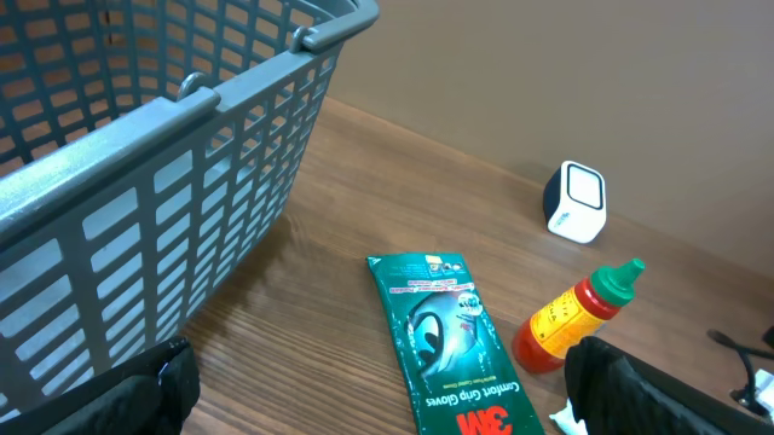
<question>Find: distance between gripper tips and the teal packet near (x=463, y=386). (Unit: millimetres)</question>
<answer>346 millimetres</answer>
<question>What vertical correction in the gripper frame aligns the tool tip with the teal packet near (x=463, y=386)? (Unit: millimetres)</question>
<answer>down 260 millimetres</answer>
